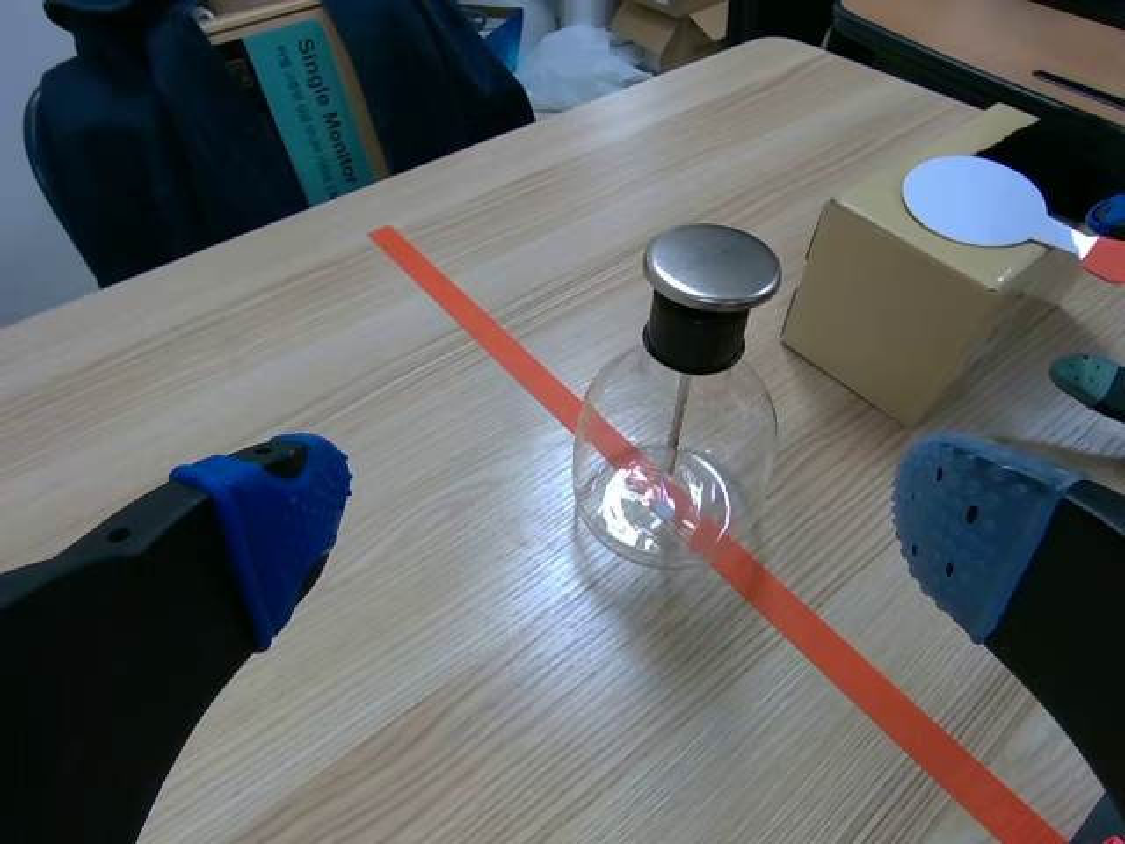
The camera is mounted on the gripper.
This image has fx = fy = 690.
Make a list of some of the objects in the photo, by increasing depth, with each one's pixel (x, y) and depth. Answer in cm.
1. orange tape strip: [987, 799], 27.2 cm
2. glass bottle: [675, 436], 28.3 cm
3. white round paddle: [974, 201], 34.9 cm
4. beige cardboard box: [895, 310], 36.1 cm
5. dark blue jacket: [150, 155], 51.9 cm
6. brown cardboard box: [289, 57], 53.7 cm
7. brown cardboard box: [667, 41], 219.3 cm
8. white plastic bag: [573, 65], 219.5 cm

